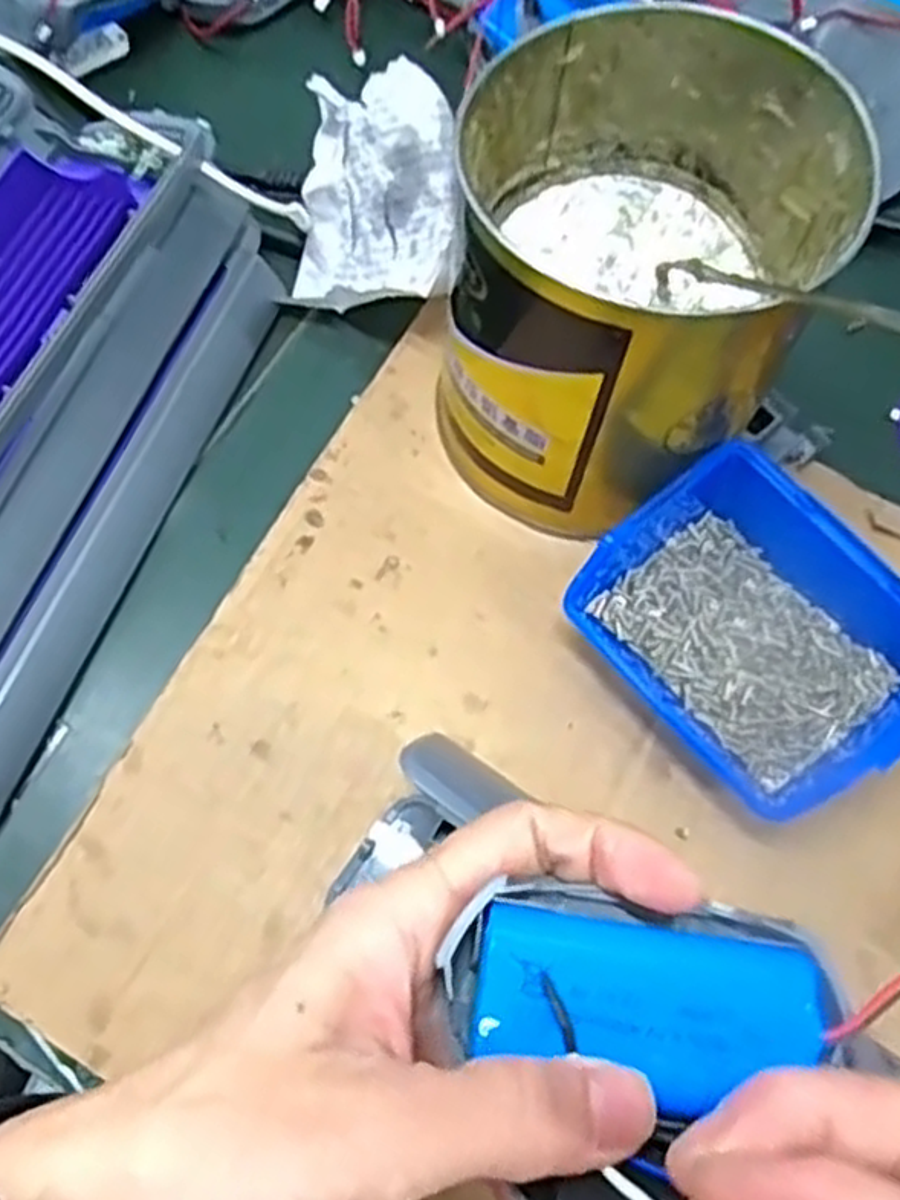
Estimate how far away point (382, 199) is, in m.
0.393
